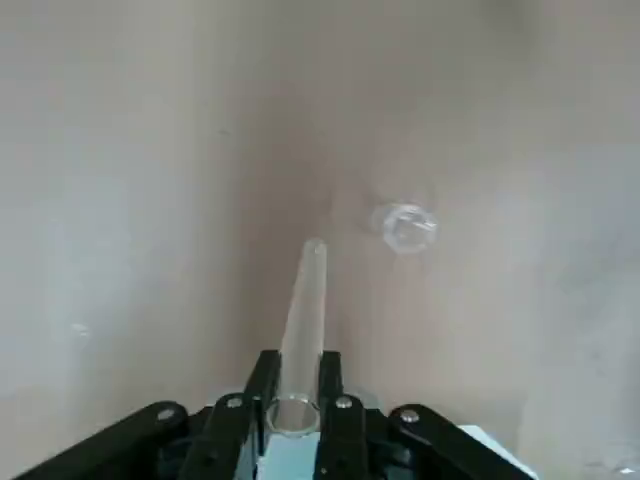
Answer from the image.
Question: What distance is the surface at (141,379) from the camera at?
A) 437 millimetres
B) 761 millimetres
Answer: A

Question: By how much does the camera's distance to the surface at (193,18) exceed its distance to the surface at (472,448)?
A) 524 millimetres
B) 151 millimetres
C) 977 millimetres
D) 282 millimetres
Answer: D

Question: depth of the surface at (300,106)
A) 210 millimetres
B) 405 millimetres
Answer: B

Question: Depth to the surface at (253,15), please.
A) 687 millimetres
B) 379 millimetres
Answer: B

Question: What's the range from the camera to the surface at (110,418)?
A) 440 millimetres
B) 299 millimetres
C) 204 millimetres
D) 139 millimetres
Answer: A

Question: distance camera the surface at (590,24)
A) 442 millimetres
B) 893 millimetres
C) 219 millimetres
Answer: A

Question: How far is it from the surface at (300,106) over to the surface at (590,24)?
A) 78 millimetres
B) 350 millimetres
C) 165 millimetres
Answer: B

